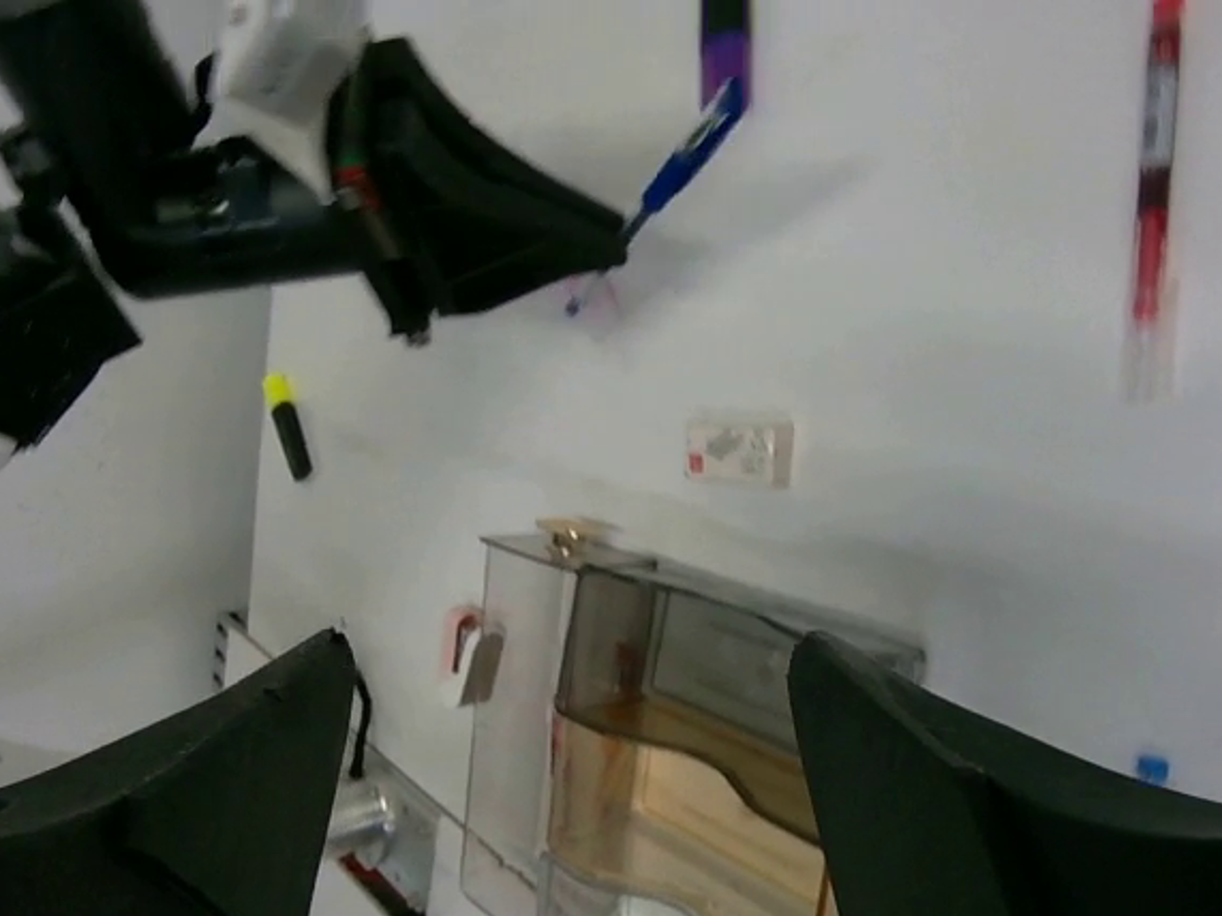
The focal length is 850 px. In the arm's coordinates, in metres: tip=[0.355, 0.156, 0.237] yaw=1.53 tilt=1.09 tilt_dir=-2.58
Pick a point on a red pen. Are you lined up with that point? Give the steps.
Red pen: pixel (1150, 347)
Going straight down, the gripper lands at: (1062, 561)
Error right in the image ≈ 0.028 m
Error up in the image ≈ 0.079 m
Image right, in the arm's axes = (cos(yaw), sin(yaw)) = (cos(1.53), sin(1.53)) = (0.041, 0.999)
Image up, in the arm's axes = (-sin(yaw), cos(yaw)) = (-0.999, 0.041)
Move = error right * image right + error up * image up = 0.028 * (0.041, 0.999) + 0.079 * (-0.999, 0.041) = (-0.078, 0.031) m
Target = tip + move = (0.355, 0.156) + (-0.078, 0.031) = (0.277, 0.187) m
Length of the move = sqrt((-0.078)^2 + 0.031^2) = 0.084 m
Lined up (within 0.02 m)? 0.084 >= 0.02, so no
